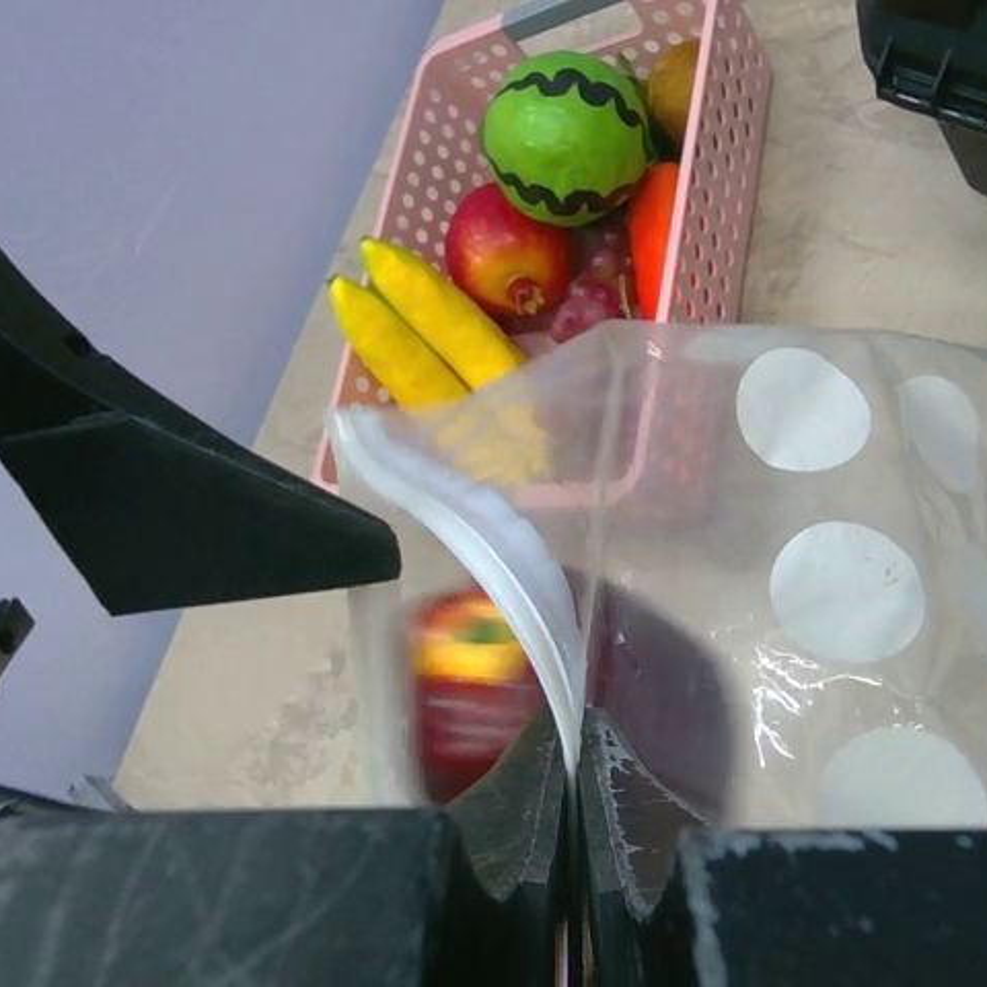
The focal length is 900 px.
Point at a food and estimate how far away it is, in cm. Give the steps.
Pixel: (566, 114)
Opposite edges: (522, 212), (610, 66)
Span in the image = sqrt((610 - 522)^2 + (212 - 66)^2) = 170 px
True span ≈ 7.9 cm
Depth = focal length * true span / span in the image = 900 * 7.9 / 170 = 41.8 cm
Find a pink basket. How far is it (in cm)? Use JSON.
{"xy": [439, 163], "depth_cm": 54.9}
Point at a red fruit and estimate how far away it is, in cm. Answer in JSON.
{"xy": [513, 251], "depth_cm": 47.9}
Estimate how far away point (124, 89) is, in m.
0.571
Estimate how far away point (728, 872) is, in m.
0.033
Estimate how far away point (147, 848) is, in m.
0.034
